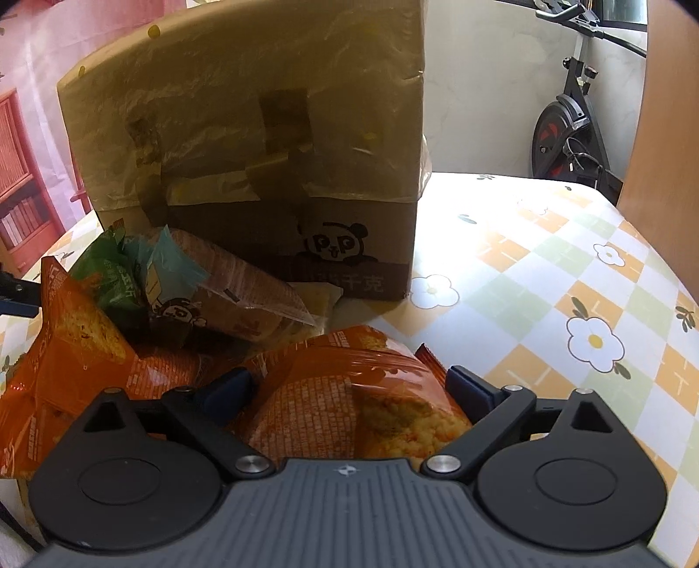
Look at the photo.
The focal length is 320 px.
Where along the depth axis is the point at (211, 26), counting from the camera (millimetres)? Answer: 123 mm
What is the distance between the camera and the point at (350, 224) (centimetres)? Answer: 20.5 cm
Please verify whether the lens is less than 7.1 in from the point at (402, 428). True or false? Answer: true
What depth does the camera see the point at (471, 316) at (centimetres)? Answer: 22.5 cm
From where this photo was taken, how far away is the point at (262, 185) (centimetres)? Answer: 19.1 cm
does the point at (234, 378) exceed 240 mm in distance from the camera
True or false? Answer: false
